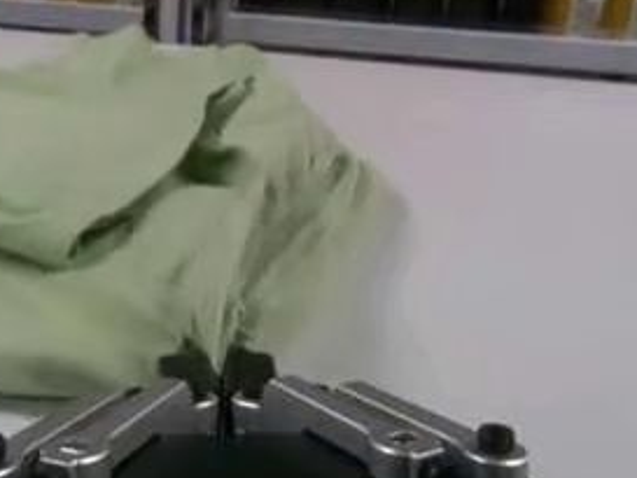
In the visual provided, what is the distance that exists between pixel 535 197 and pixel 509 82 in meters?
0.202

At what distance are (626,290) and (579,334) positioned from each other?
44mm

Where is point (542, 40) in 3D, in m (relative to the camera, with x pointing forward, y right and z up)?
(1.066, 0.291, 0.263)

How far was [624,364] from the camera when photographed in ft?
0.985

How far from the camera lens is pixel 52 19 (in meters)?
1.071

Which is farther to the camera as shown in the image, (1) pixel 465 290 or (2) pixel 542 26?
(2) pixel 542 26

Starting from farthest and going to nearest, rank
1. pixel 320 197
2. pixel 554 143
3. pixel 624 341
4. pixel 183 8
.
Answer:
pixel 183 8 > pixel 554 143 > pixel 320 197 > pixel 624 341

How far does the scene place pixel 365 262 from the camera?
0.353 metres

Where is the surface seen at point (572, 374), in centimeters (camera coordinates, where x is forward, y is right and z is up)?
(29.3, 8.8, -4.7)

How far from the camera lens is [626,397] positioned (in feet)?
0.927

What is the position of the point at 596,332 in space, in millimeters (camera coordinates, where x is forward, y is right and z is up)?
(318, 104, -35)

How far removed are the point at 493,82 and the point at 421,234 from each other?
0.260 m

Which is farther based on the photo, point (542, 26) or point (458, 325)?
point (542, 26)

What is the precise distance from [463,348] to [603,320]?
2.42 inches

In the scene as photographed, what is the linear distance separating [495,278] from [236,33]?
0.807m

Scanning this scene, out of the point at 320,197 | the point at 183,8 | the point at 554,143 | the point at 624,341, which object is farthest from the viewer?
the point at 183,8

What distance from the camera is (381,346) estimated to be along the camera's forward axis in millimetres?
301

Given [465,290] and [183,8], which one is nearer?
[465,290]

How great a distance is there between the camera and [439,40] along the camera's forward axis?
107.0cm

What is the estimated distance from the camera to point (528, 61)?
3.565ft

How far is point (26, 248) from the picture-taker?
1.011ft

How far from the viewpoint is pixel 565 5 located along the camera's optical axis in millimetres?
1070

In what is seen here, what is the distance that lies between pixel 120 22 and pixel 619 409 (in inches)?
37.83
